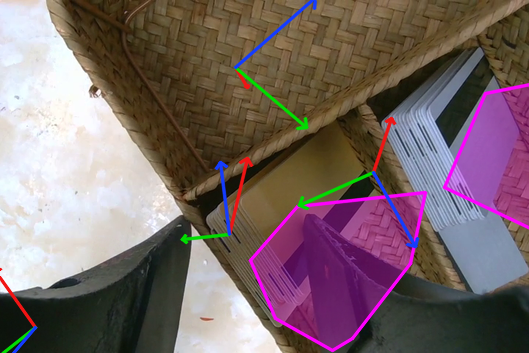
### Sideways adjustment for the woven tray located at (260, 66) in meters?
right by 0.007 m

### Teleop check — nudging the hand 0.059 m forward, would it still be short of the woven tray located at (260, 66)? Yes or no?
yes

